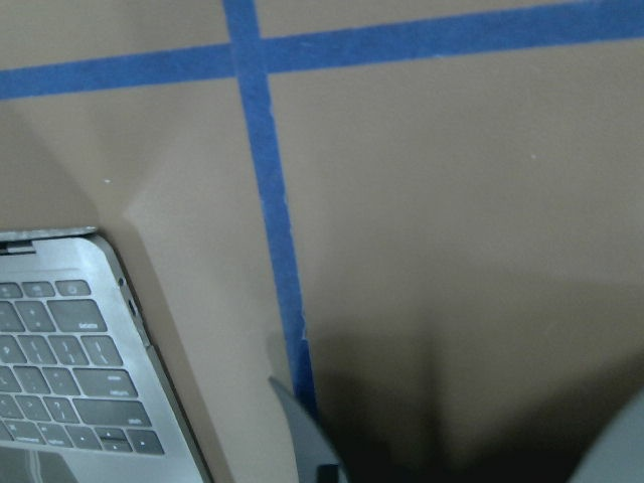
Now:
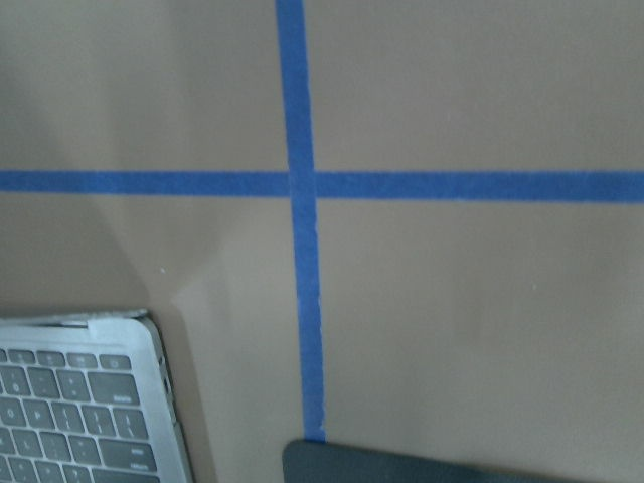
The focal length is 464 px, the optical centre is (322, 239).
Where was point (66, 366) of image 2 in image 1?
[24, 297]
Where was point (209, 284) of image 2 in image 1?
[161, 191]
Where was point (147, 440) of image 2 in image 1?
[122, 365]
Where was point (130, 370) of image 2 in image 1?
[90, 295]
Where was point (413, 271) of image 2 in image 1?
[388, 153]
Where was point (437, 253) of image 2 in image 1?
[415, 127]
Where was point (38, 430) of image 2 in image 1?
[11, 365]
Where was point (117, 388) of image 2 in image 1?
[80, 315]
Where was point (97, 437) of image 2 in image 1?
[70, 367]
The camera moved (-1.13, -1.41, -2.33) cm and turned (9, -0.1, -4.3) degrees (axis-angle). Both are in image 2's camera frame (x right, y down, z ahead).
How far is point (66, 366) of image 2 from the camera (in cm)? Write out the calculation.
Same point in image 1: (24, 297)
Lens distortion: small
Without the rotation = (24, 297) rotated by (-9, 0.1, 4.3) degrees = (10, 349)
Disparity in x = 10 - 66 = -56 px
Pixels from centre = 10 - 322 = -312 px
Depth = (focal length × move right - pixels from centre × move ahead) / disparity = (464 × (-1.13) - (-312) × (-2.33)) / (-56) = (-524.32 - 726.96) / (-56) = -1251.28 / (-56) = 22.3 cm
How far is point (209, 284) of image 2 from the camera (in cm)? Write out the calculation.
Same point in image 1: (161, 191)
Lens distortion: small
Without the rotation = (161, 191) rotated by (-9, 0.1, 4.3) degrees = (164, 252)
Disparity in x = 164 - 209 = -45 px
Pixels from centre = 164 - 322 = -158 px
Depth = (focal length × move right - pixels from centre × move ahead) / disparity = (464 × (-1.13) - (-158) × (-2.33)) / (-45) = (-524.32 - 368.14) / (-45) = -892.46 / (-45) = 19.8 cm
